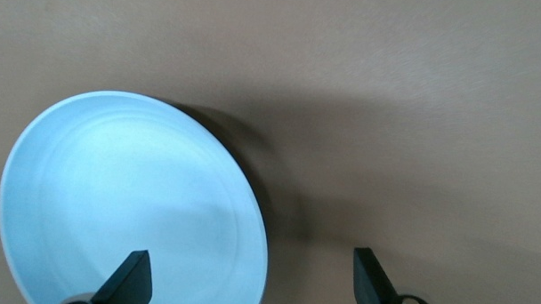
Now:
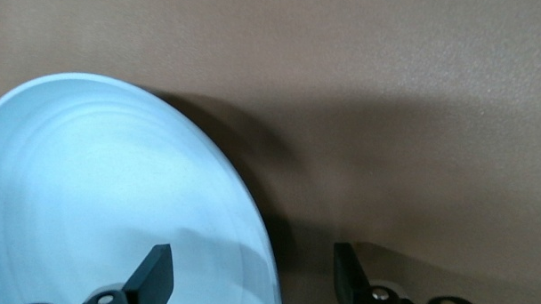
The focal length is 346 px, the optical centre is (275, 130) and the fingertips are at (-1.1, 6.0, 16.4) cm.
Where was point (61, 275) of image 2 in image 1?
[91, 249]
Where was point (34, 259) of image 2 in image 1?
[66, 238]
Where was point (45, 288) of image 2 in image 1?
[77, 260]
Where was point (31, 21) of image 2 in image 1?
[63, 42]
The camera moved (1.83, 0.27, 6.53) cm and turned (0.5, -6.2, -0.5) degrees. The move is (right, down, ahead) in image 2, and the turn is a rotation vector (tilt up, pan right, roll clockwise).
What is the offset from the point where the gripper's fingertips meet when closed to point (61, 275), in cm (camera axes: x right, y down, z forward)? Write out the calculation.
In image 1: (91, 249)
Lens distortion: small
Without the rotation = (91, 249) rotated by (-0.5, 6.2, 0.5) degrees = (135, 245)
Parallax in x = 135 - 61 = 74 px
Pixels from centre = 135 - 275 = -140 px
Depth = (focal length · move right - pixels from centre · move ahead) / parallax = (346 · 1.83 - (-140) · 6.53) / 74 = (633.18 - (-914.2)) / 74 = 1547.38 / 74 = 20.9 cm
Right of the camera ≈ -13.1 cm
Down from the camera ≈ 8.9 cm
From the fingertips = (right, down, depth) - fingertips = (-13.1, 8.9, 20.9) - (-1.1, 6.0, 16.4) = (-12.0, 2.9, 4.5) cm
Would closing now pinch that exact spot? no
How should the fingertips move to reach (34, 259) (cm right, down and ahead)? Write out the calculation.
In image 1: (66, 238)
Lens distortion: small
Without the rotation = (66, 238) rotated by (-0.5, 6.2, 0.5) degrees = (113, 234)
Parallax in x = 113 - 34 = 79 px
Pixels from centre = 113 - 275 = -162 px
Depth = (focal length · move right - pixels from centre · move ahead) / parallax = (346 · 1.83 - (-162) · 6.53) / 79 = (633.18 - (-1057.86)) / 79 = 1691.04 / 79 = 21.4 cm
Right of the camera ≈ -15.1 cm
Down from the camera ≈ 8.1 cm
From the fingertips = (right, down, depth) - fingertips = (-15.1, 8.1, 21.4) - (-1.1, 6.0, 16.4) = (-14.0, 2.1, 5.0) cm
Would closing now pinch that exact spot? no
